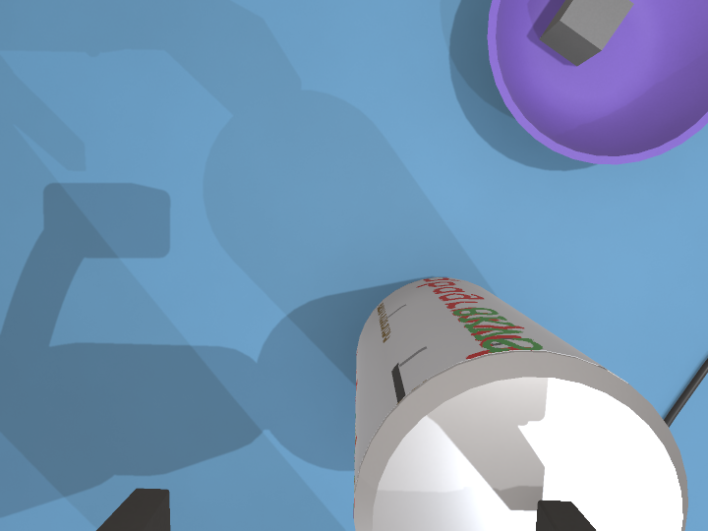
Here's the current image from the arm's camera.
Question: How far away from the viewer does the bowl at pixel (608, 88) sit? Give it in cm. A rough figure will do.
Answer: The depth of the bowl at pixel (608, 88) is 19 cm.

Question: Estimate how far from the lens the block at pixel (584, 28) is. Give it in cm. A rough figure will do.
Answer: The z-distance from the camera to the block at pixel (584, 28) is 17 cm.

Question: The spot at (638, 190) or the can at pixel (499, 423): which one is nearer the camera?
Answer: The nearer to the camera, of the spot at (638, 190) and the can at pixel (499, 423), is the can at pixel (499, 423).

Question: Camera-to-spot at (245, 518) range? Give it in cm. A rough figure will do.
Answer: The spot at (245, 518) sits 22 cm from the camera.

